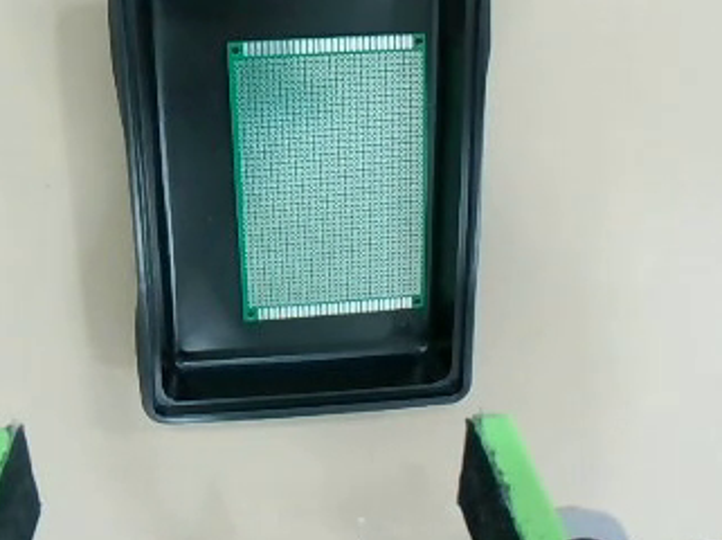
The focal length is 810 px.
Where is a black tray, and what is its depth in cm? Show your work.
Pixel: (138, 178)
Edge pixels: (131, 186), (479, 171)
Span in pixels = √((479 - 131)² + (186 - 171)²) = 348 px
Actual span ≈ 13.1 cm
Distance from the camera = focal length × actual span / span in pixels = 810 × 13.1 / 348 = 30.5 cm
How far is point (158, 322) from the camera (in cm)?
31.6
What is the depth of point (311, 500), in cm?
37.8
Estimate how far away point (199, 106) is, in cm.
31.8
